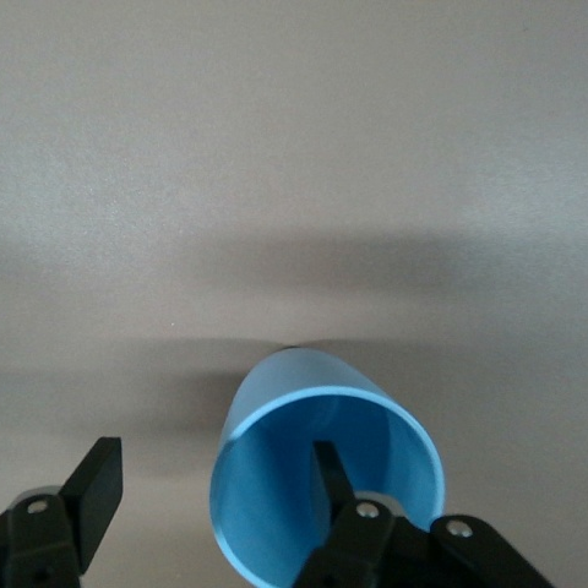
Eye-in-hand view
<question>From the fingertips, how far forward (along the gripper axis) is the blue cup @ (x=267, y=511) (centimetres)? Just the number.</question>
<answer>3.0</answer>
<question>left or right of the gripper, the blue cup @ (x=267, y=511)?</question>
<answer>right</answer>
